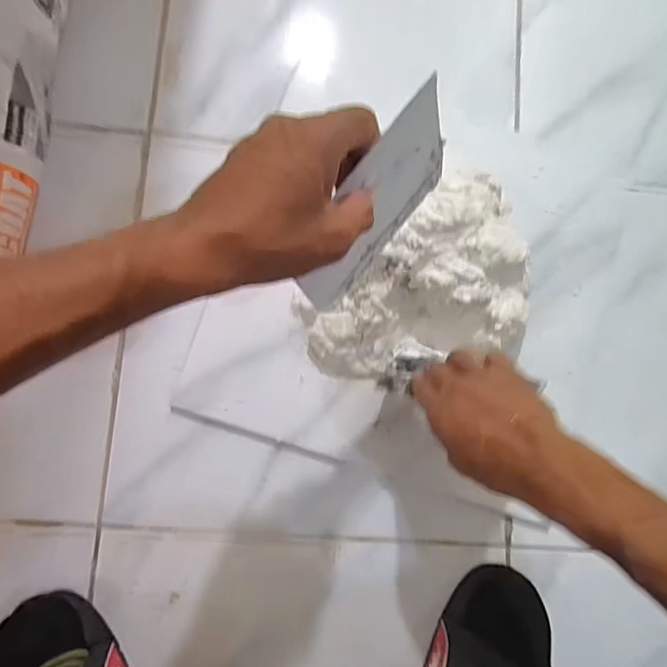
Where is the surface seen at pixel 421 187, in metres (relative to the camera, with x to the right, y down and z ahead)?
(0.065, -0.109, 0.359)

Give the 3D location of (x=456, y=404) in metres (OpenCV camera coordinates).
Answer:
(0.088, 0.051, 0.346)

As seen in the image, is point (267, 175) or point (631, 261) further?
point (631, 261)

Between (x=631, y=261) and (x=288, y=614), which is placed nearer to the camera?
(x=288, y=614)

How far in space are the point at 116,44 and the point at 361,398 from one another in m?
0.534

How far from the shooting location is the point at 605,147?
0.547m

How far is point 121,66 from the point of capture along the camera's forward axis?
61.4cm

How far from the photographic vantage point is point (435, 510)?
0.482m

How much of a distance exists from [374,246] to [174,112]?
313 mm

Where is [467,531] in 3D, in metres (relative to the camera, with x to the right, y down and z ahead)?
(0.134, 0.199, 0.485)

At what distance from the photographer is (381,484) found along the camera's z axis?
0.481 meters

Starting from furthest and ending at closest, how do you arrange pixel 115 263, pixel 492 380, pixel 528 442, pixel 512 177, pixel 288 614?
1. pixel 512 177
2. pixel 288 614
3. pixel 492 380
4. pixel 528 442
5. pixel 115 263

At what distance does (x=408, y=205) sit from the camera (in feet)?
1.177

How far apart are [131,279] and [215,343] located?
299mm

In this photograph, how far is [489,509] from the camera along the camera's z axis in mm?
487

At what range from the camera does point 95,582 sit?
45.4cm

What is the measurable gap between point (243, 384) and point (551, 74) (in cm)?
49.6

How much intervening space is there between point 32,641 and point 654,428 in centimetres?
63.0

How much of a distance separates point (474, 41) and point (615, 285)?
0.323m

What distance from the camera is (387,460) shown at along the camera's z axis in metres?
0.482

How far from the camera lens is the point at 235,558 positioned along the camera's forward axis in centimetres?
46.6

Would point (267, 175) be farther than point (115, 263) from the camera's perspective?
Yes

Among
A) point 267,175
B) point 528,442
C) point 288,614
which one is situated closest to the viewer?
point 267,175
